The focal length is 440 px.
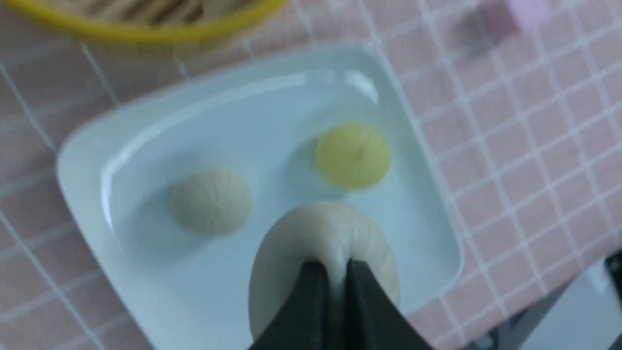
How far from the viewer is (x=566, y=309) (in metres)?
0.422

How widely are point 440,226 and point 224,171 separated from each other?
18.3 cm

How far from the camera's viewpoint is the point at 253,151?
0.298 metres

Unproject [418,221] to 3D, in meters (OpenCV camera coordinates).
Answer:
(0.082, 0.032, 0.346)

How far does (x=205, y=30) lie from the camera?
26.9 centimetres

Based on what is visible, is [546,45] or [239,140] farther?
[546,45]

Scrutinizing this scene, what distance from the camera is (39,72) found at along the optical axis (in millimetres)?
257

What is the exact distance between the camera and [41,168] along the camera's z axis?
0.262 m

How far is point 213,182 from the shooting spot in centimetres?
25.8

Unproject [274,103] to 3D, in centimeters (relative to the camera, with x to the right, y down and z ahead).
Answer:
(-2.7, -5.3, 29.9)

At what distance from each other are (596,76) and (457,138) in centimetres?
15.3

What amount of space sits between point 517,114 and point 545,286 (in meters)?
0.161

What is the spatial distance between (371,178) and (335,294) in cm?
20.0

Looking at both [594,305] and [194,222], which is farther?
[594,305]

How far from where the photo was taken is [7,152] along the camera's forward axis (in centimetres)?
25.5

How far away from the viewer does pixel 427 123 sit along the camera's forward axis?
342 mm

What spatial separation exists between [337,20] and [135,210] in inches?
7.41

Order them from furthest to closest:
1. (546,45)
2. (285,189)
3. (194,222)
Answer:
1. (546,45)
2. (285,189)
3. (194,222)

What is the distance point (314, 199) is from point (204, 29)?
13.3 cm

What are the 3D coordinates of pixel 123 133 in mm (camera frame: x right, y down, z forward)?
(-115, -29, 267)

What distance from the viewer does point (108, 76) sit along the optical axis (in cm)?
26.9

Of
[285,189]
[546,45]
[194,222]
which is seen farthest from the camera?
[546,45]

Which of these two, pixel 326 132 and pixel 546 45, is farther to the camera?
pixel 546 45
